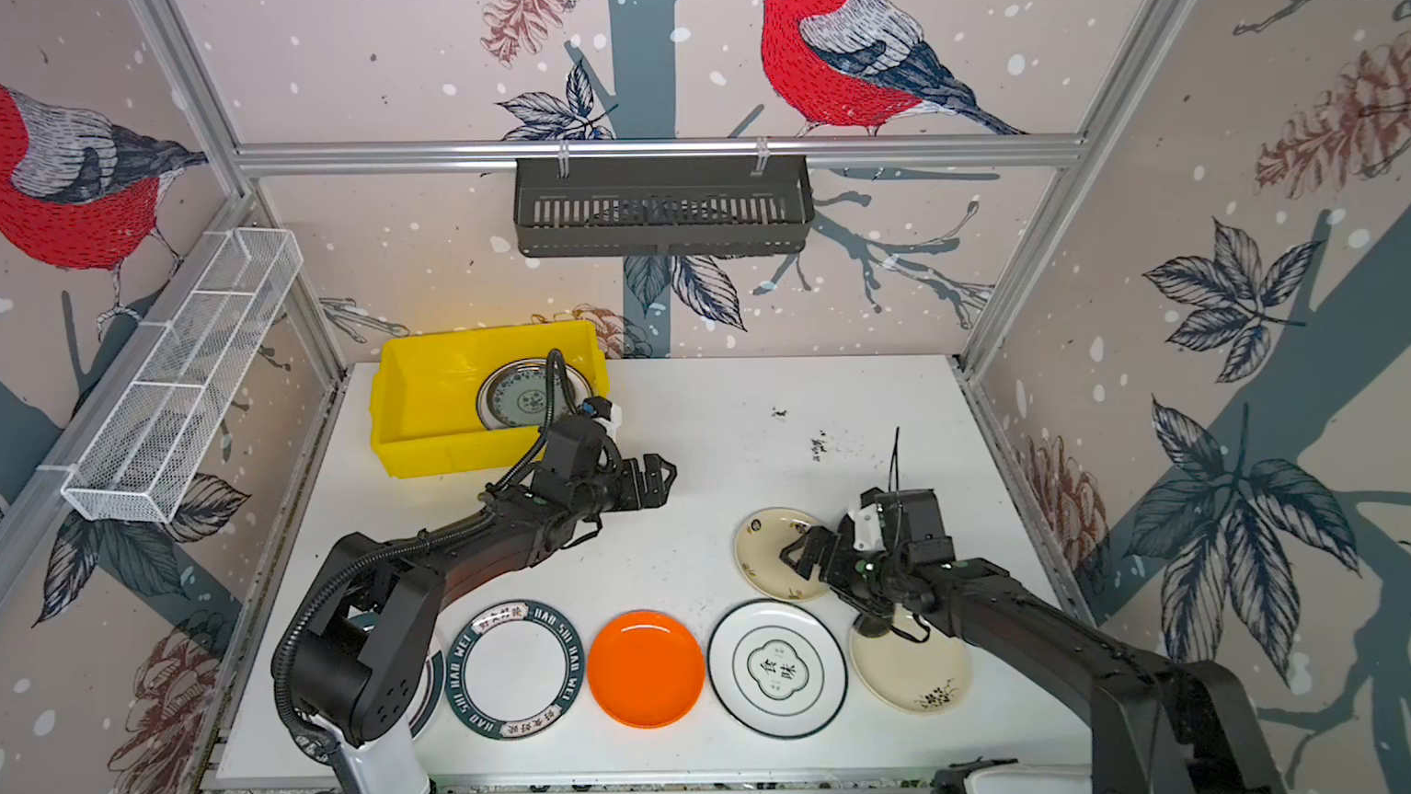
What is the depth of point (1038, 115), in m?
0.941
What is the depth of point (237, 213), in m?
0.959
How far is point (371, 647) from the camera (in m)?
0.481
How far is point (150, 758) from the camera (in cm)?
79.3
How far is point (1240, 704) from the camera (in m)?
0.443
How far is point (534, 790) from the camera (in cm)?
80.8
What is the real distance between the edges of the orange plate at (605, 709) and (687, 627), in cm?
14.9
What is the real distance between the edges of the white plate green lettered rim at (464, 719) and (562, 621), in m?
0.169
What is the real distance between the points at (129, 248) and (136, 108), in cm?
17.1
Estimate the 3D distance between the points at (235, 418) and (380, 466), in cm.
22.1
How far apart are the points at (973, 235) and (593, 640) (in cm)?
88.3
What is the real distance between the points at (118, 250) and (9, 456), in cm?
26.7
